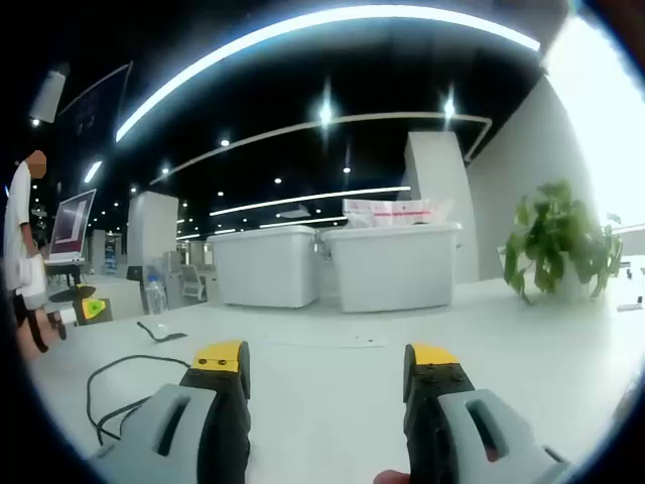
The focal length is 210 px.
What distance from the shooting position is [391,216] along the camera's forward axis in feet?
2.028

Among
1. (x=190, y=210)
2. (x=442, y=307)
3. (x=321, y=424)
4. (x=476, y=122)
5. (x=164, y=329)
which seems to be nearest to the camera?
(x=321, y=424)

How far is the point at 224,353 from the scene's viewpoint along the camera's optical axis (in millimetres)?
86

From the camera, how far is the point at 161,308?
43.5 centimetres

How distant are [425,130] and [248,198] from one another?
424.0 centimetres

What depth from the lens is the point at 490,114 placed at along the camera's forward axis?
6.595 ft

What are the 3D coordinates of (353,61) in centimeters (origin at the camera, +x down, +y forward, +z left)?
(-193.1, 164.7, -22.3)

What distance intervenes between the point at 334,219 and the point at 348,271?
486.5 cm

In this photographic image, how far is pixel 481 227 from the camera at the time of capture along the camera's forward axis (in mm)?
3241

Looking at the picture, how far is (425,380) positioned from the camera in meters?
0.068

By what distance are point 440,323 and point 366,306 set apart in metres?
0.226

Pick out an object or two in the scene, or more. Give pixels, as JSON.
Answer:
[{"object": "potted plant", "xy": [559, 242]}]

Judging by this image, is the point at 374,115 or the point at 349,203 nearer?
the point at 349,203

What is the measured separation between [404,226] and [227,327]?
0.541 meters

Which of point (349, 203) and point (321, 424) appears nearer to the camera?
point (321, 424)

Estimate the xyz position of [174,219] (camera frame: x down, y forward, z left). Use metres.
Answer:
(-0.561, 4.068, 3.759)

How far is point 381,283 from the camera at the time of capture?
0.575 m

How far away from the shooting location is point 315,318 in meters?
0.582
